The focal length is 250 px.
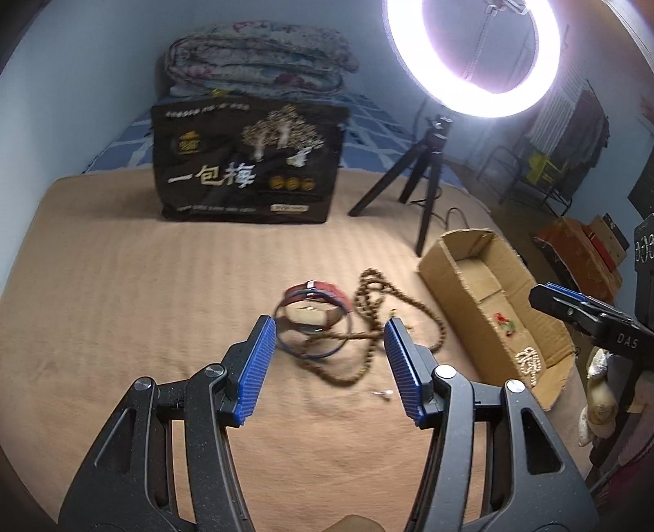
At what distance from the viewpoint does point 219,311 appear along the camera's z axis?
0.764 feet

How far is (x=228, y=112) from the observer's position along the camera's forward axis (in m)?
0.234

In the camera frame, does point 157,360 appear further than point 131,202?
No

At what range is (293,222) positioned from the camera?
0.342 m

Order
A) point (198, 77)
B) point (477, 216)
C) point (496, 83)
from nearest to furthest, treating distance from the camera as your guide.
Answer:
point (496, 83)
point (477, 216)
point (198, 77)

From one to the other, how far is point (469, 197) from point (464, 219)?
0.167m

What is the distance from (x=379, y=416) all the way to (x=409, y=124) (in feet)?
6.163

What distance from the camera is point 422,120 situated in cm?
158.1

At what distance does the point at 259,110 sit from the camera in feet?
0.792

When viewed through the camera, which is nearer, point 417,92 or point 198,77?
point 198,77

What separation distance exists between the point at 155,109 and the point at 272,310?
10.36 inches

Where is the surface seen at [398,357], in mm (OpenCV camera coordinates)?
(28, 39, 91)

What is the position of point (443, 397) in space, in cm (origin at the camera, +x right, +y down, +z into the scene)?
(3.8, 4.5, 6.7)

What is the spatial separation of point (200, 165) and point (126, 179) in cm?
19.8

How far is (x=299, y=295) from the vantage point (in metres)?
0.211

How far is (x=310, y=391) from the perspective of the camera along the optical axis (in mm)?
204

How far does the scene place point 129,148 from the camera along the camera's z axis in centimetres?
41.4

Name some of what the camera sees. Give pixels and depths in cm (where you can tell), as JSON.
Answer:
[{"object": "long brown bead necklace", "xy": [372, 335]}, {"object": "white pearl strand", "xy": [529, 361]}, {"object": "black tripod", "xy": [434, 169], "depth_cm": 31.5}, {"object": "red bracelet", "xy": [323, 291]}, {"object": "folded quilt", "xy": [257, 61], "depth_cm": 69.8}, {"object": "small pearl earring", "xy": [384, 394], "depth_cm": 21.4}]
